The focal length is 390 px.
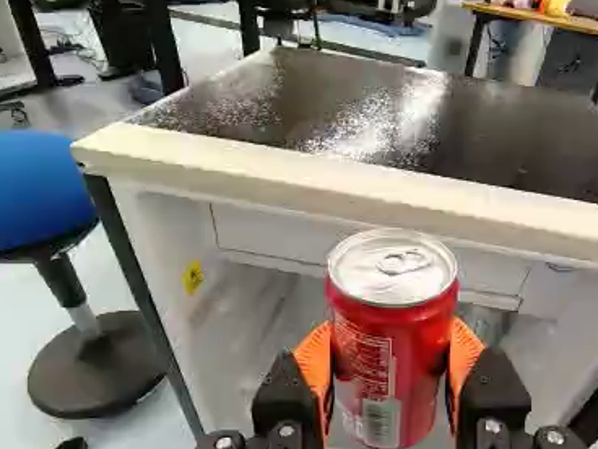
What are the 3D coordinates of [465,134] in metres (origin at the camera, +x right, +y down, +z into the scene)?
(0.161, -0.089, 0.365)

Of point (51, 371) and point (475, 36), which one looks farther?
point (475, 36)

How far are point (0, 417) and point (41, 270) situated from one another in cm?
45.3

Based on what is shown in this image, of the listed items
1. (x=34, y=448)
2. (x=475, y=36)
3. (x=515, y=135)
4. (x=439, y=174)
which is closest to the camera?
(x=439, y=174)

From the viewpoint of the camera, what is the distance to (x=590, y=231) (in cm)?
22.9

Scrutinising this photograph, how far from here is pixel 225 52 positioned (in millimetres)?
3734

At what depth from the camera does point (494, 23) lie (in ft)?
8.906

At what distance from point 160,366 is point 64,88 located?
8.699ft

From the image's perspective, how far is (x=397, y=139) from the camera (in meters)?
0.350

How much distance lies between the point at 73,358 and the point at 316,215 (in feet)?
3.198

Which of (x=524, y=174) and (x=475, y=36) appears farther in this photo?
(x=475, y=36)

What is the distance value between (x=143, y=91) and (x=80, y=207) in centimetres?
246.0

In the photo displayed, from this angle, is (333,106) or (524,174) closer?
(524,174)

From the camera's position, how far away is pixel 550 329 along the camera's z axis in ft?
1.275

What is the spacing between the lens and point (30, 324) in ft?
4.145

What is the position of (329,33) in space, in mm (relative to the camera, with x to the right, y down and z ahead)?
(360, -2030, 4471)

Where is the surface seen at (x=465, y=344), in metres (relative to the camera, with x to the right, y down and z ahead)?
(0.067, 0.048, 0.144)

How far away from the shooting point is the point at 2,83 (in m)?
3.021

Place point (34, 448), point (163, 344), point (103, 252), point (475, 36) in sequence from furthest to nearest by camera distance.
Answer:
point (475, 36) > point (103, 252) > point (34, 448) > point (163, 344)

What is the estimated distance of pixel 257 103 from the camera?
414 millimetres

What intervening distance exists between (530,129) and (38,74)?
10.739ft

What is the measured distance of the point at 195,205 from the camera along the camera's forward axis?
0.418 metres

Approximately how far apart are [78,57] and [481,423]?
409.7 centimetres
